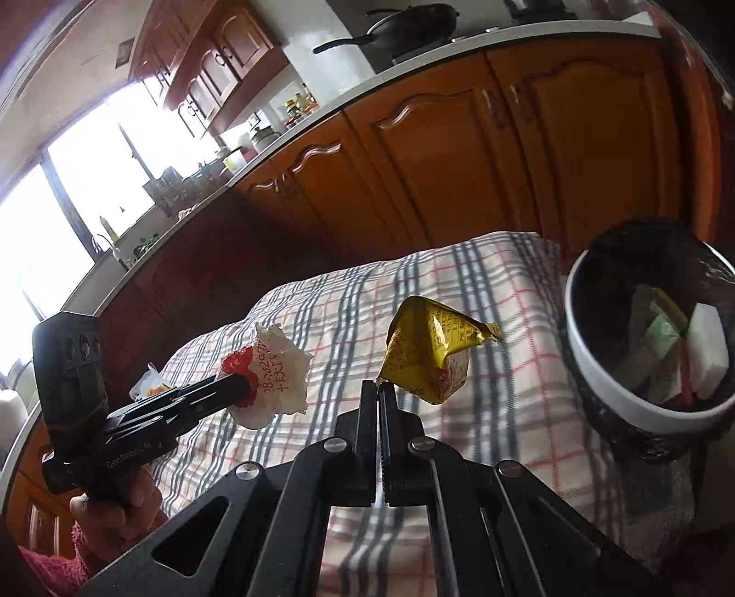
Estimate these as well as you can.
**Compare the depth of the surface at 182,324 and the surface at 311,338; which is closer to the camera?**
The surface at 311,338

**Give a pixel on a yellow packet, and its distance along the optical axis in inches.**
426,348, 5.4 in

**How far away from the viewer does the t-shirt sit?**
No t-shirt in this image

